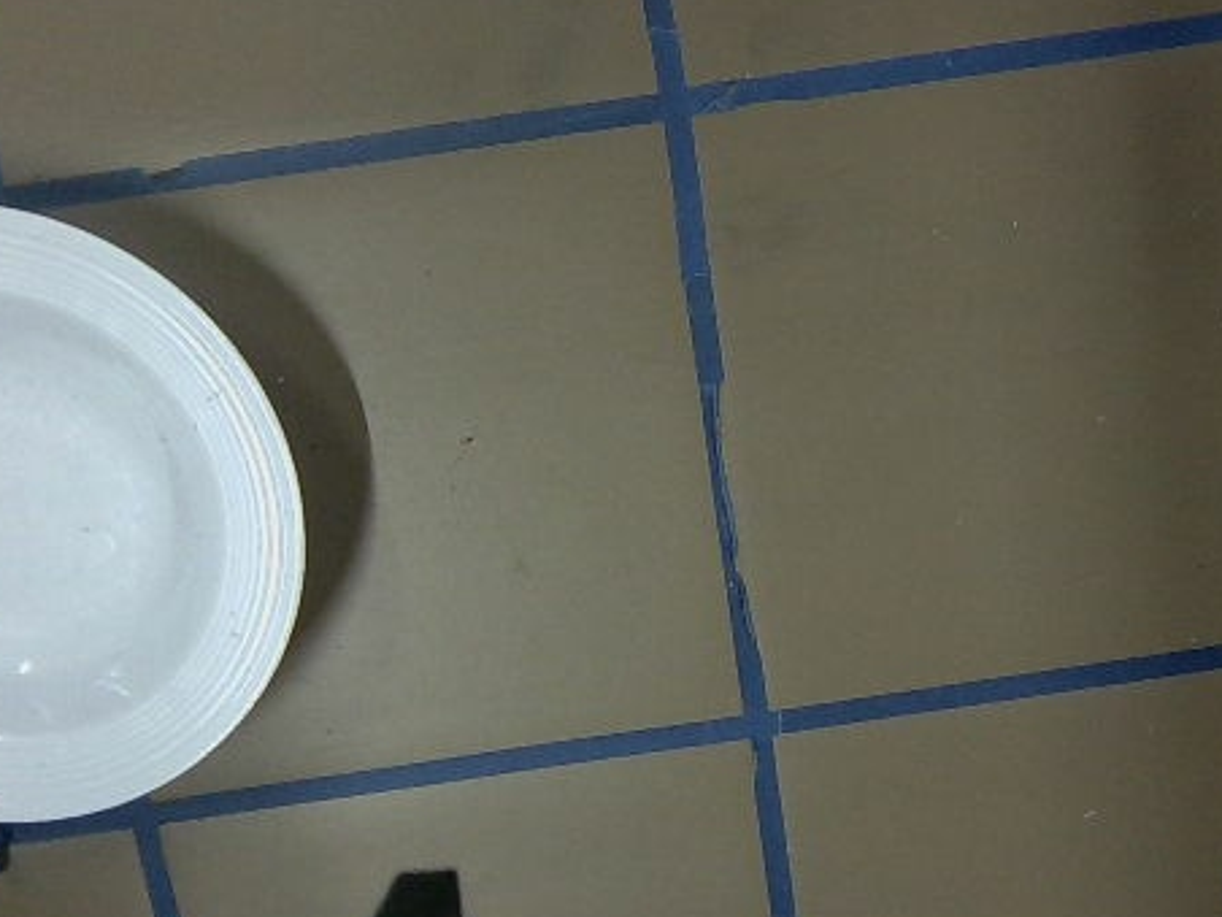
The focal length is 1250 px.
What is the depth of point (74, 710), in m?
0.46
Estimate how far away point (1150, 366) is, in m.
0.48
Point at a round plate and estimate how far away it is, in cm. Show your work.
Location: (223, 520)
Endpoints: (89, 233), (89, 812)
Size in pixels = 812 - 233 = 579 px
Real size ≈ 21.1 cm
Distance from the camera = focal length * real size / size in pixels = 1250 * 21.1 / 579 = 45.6 cm
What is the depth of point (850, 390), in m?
0.47
